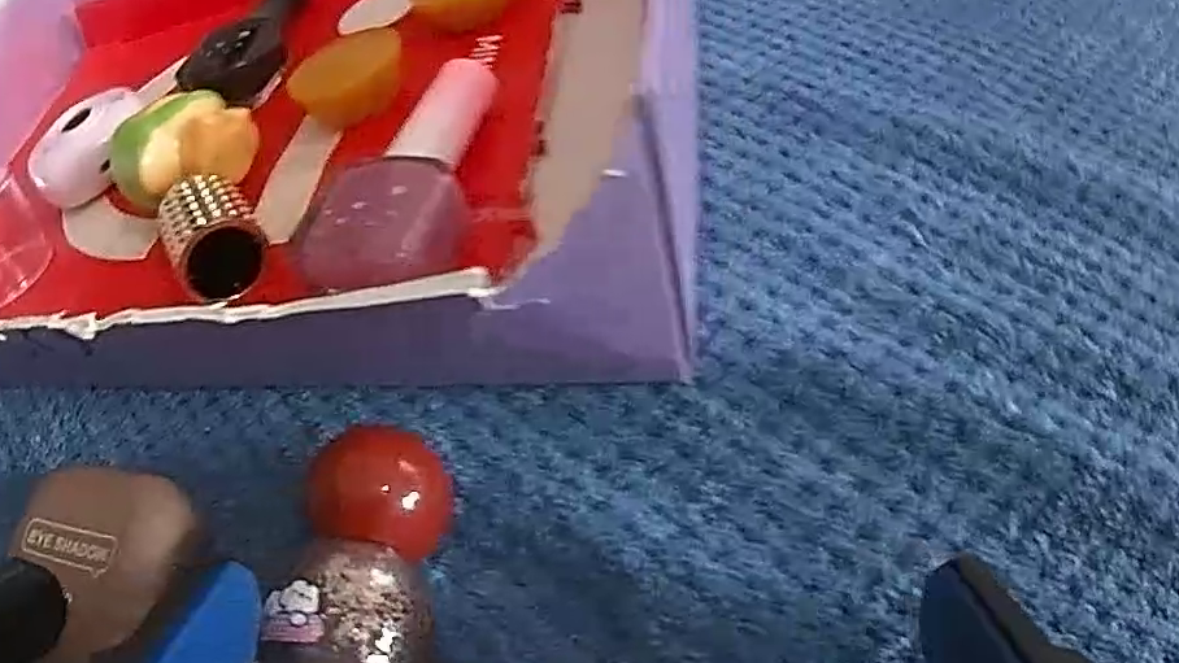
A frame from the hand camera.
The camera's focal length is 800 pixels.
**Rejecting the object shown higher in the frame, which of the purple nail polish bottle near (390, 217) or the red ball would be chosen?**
the red ball

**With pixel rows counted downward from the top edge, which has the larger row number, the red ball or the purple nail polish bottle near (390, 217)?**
the red ball

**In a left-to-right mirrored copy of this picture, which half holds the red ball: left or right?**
right

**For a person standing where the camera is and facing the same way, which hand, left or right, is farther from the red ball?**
right

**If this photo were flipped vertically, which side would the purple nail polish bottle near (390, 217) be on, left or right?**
left

